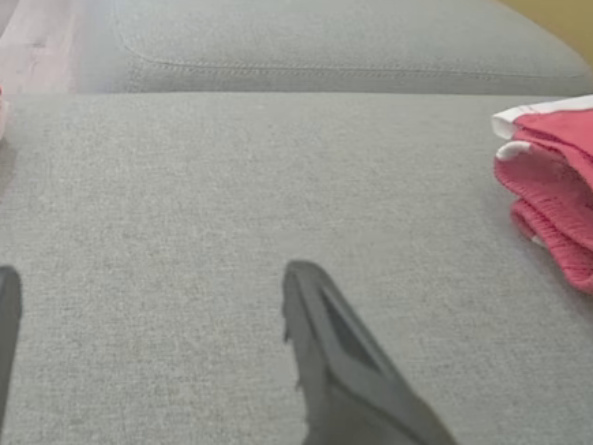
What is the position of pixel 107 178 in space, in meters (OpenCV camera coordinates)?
(-0.105, -0.025, 0.361)

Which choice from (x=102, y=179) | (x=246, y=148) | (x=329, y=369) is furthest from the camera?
(x=246, y=148)

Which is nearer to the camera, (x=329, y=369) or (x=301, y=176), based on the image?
(x=329, y=369)

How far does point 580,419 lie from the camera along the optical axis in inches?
10.83

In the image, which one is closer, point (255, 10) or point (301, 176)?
point (301, 176)

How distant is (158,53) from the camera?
2.222 feet

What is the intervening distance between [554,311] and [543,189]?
0.064 meters

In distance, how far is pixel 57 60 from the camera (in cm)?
154.4

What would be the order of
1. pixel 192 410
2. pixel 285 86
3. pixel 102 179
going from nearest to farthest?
pixel 192 410, pixel 102 179, pixel 285 86

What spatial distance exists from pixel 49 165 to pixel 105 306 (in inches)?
5.08

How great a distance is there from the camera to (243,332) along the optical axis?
277mm

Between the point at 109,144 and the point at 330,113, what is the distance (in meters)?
0.166

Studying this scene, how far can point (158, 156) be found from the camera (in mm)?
393

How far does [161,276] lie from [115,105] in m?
0.207

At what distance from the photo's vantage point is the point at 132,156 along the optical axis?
15.30 inches

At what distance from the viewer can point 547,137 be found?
34.8 centimetres

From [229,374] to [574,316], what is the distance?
159 mm

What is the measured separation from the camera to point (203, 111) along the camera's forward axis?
1.539 ft

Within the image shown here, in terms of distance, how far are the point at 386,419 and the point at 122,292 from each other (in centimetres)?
22.1

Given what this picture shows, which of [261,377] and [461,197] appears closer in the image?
[261,377]

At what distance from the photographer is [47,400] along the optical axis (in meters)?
0.231

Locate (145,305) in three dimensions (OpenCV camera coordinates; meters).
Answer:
(-0.064, 0.035, 0.279)

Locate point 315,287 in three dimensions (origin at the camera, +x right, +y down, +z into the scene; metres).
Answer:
(0.002, 0.010, 0.101)
